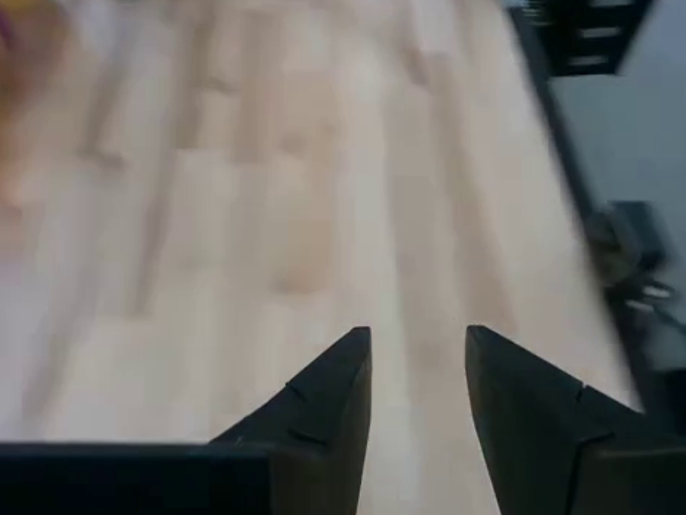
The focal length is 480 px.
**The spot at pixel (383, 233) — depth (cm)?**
35.9 centimeters

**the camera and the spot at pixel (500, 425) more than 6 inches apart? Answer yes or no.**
no

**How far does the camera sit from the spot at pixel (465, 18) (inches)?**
18.9 inches

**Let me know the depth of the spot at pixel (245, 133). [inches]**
16.7 inches

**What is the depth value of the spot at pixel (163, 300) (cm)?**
34.7 centimeters

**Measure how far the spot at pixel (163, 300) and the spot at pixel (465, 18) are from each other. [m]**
0.401 meters

